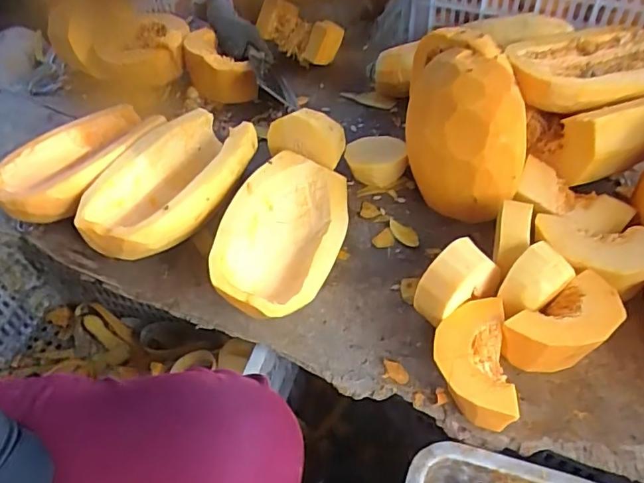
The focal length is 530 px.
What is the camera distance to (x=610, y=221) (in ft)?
1.999

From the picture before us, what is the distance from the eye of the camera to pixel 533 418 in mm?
521

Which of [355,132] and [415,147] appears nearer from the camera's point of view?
[415,147]

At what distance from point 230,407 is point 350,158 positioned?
0.443 metres

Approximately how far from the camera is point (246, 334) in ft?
2.001

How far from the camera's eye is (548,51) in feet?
2.207

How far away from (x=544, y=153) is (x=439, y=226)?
0.156m

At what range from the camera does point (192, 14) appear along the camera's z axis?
3.472 ft

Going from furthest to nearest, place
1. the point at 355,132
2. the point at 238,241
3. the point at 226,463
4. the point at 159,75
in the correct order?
the point at 159,75, the point at 355,132, the point at 238,241, the point at 226,463

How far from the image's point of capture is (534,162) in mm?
661

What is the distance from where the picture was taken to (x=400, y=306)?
618 millimetres

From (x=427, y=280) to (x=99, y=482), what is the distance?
33.9cm

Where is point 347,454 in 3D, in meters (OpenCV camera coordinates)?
(0.036, 0.304, 0.750)

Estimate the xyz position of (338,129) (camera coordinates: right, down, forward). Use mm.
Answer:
(22, -152, 710)

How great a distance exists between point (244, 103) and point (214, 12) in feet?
0.709

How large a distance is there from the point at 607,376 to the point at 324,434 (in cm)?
43.1

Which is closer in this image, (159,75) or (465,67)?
(465,67)

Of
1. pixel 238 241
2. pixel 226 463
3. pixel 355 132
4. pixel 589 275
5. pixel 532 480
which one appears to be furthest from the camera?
pixel 355 132

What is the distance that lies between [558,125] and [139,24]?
0.762 meters

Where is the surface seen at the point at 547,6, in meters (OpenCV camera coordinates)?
(0.332, -0.346, 0.774)

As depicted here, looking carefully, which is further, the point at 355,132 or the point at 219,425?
the point at 355,132

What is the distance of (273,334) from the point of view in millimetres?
606

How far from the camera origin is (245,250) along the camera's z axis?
63.1cm
